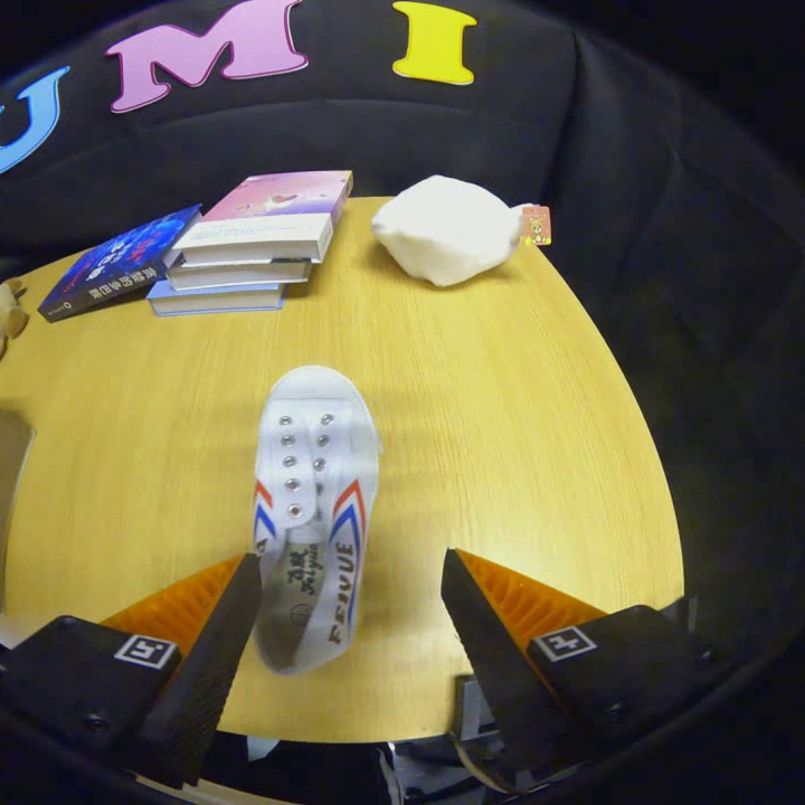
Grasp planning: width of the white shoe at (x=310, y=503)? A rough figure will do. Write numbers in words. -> seventy millimetres
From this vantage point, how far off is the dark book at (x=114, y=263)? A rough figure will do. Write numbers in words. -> three hundred seventy-seven millimetres
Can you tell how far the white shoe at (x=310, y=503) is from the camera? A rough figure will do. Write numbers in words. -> two hundred fifteen millimetres
